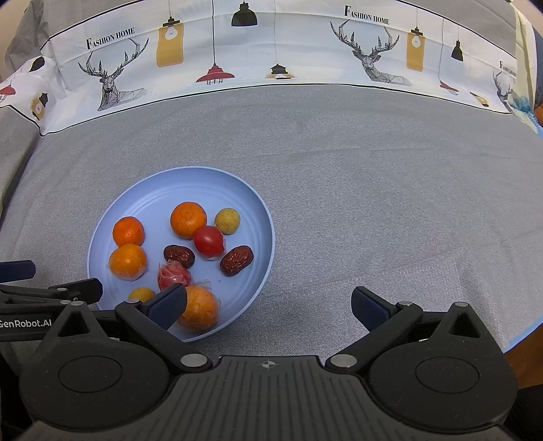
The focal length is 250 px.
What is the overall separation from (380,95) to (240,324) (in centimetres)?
49.1

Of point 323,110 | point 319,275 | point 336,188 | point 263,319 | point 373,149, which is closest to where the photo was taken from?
point 263,319

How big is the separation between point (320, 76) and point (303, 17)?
0.520ft

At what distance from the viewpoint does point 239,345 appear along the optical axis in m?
0.20

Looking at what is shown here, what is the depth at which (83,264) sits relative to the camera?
0.24 meters

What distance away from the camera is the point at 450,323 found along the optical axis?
0.07 meters

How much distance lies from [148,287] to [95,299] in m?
0.07

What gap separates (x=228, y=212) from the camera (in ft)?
0.82

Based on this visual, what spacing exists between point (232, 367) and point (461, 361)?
0.200 ft

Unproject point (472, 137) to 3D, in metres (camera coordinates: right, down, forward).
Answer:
(0.426, -0.190, 0.381)

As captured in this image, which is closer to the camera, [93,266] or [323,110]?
[93,266]

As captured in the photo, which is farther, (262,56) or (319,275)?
(262,56)

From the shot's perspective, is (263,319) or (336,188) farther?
(336,188)

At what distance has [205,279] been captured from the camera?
0.23 m

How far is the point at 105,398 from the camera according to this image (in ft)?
0.12

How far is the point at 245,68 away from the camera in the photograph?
0.47 m

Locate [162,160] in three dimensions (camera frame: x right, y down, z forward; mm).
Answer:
(-152, -94, 327)

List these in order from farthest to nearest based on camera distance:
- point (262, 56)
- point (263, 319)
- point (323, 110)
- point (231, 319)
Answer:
point (262, 56), point (323, 110), point (263, 319), point (231, 319)

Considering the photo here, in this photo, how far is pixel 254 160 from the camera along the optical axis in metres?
0.32

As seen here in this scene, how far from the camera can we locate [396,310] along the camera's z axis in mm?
91

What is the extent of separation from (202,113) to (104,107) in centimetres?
26.9

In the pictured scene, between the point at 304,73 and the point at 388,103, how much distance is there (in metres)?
0.19

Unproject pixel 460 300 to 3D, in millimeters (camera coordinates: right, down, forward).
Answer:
(208, 80, 211)
